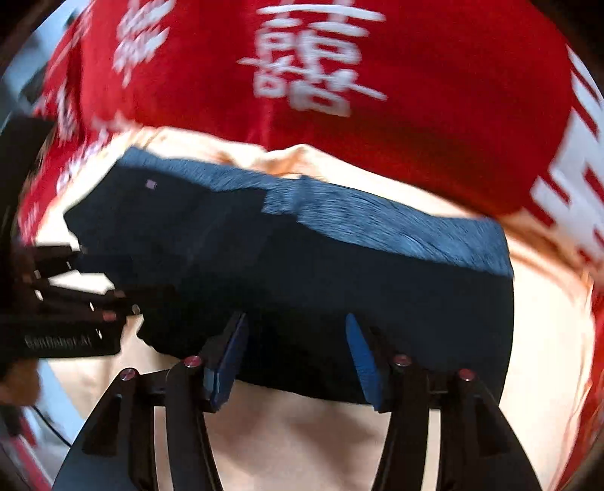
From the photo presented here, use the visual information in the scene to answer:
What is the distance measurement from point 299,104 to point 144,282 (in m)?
0.250

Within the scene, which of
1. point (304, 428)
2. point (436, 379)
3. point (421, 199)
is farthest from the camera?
point (421, 199)

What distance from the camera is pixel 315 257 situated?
18.6cm

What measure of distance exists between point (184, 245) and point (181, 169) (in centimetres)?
12.9

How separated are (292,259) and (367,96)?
0.565 ft

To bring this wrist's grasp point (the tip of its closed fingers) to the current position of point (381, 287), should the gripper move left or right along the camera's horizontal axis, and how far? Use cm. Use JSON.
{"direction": "right", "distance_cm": 6.3}

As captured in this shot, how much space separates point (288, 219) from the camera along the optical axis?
0.693 ft

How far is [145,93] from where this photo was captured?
0.869 ft

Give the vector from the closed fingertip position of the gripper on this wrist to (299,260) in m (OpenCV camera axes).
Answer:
(0.001, -0.032, 0.057)

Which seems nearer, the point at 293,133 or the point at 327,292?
the point at 327,292

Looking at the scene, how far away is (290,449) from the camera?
127mm

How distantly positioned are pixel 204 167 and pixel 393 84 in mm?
242

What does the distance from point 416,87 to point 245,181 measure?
0.677 feet

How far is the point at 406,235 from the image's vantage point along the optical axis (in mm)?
185

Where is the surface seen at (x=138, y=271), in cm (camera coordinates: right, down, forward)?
(-16.3, 1.7, 19.7)

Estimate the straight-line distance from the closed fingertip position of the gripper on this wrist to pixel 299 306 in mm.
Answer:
37

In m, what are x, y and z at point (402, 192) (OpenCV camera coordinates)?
(0.112, -0.067, 0.221)

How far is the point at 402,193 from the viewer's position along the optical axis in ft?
0.723

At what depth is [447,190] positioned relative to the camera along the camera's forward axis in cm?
21.4

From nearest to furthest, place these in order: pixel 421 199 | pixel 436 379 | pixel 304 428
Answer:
pixel 436 379, pixel 304 428, pixel 421 199

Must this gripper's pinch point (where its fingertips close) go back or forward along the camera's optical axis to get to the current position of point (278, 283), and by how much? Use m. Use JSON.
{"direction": "forward", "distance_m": 0.049}

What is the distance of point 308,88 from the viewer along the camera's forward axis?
0.197 meters

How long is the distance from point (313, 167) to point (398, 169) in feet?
0.319

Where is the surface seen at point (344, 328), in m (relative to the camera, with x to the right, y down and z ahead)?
(0.034, 0.052, 0.158)

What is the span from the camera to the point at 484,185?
7.10 inches

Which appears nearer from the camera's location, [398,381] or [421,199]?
[398,381]
